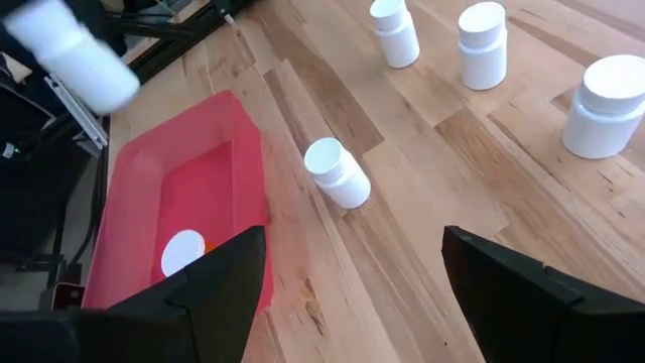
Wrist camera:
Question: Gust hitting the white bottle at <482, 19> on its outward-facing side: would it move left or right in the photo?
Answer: Left.

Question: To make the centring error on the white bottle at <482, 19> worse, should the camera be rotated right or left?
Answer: Left.

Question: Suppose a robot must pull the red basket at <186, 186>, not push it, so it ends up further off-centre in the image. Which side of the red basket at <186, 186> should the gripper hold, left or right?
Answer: Left.

